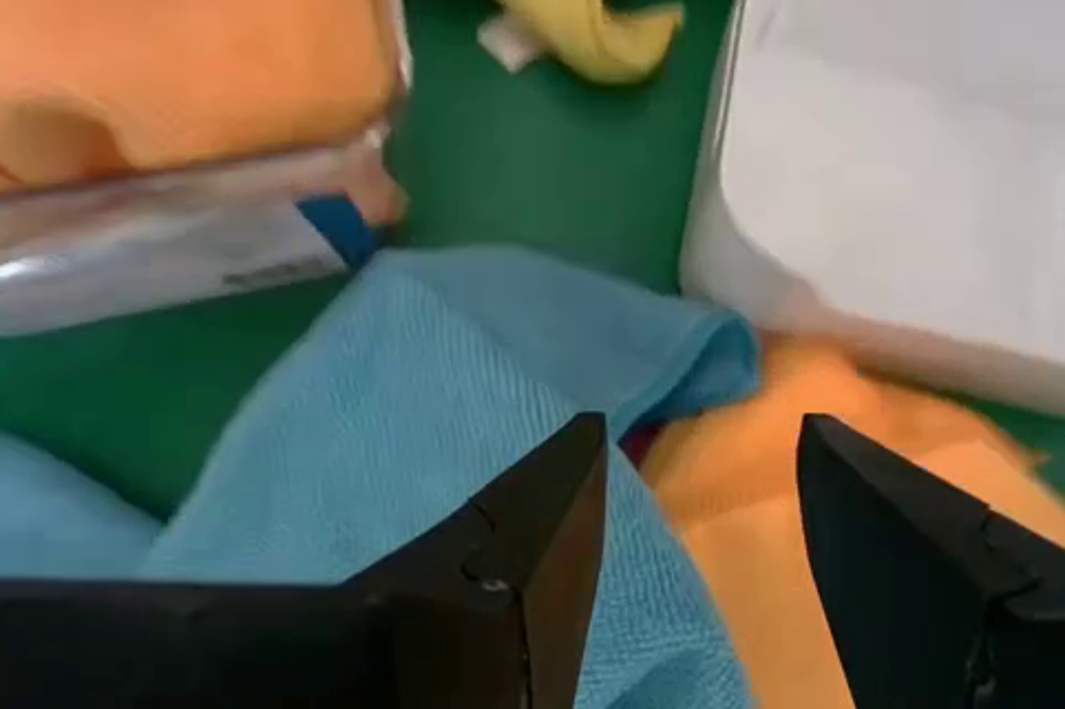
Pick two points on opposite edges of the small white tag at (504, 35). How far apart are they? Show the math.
Physical size ≈ 2.2 cm
Endpoints: (488, 19), (528, 60)
Size in pixels = √((528 − 488)² + (60 − 19)²) = 57 px
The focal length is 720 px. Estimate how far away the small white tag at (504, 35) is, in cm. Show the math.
Depth = focal length × physical size ÷ size in pixels = 720 × 2.2 ÷ 57 = 27.8 cm
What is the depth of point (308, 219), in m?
0.173
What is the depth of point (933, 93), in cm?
28.5
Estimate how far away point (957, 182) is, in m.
0.277
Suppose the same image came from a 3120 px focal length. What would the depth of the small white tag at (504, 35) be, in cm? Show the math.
Depth = focal length × physical size ÷ size in pixels = 3120 × 2.2 ÷ 57 = 120.4 cm
